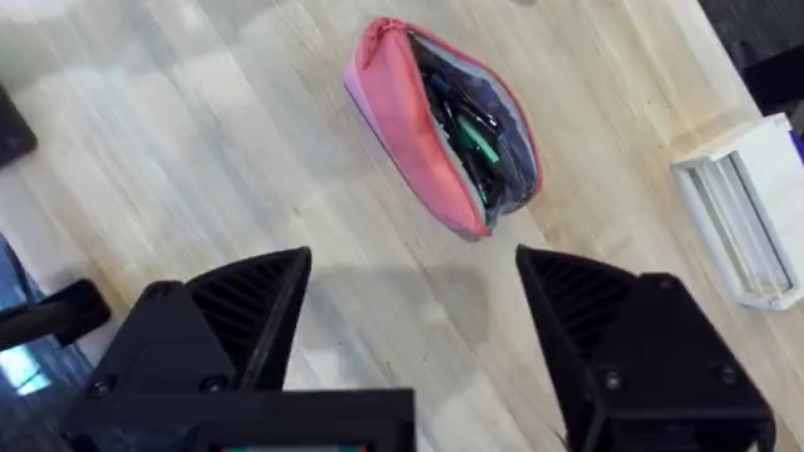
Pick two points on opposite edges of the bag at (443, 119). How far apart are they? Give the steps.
Physical size ≈ 12.5 cm
Opposite edges: (391, 156), (500, 80)
Apparent size = sqrt((500 - 391)^2 + (156 - 80)^2) = 133 px
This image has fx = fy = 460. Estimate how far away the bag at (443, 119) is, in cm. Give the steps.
Distance = focal length * physical size / apparent size = 460 * 12.5 / 133 = 43.2 cm
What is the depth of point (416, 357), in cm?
48.3
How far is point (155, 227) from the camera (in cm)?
44.9
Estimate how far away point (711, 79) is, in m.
0.543
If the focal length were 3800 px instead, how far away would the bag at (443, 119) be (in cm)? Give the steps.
Distance = focal length * physical size / apparent size = 3800 * 12.5 / 133 = 357.1 cm
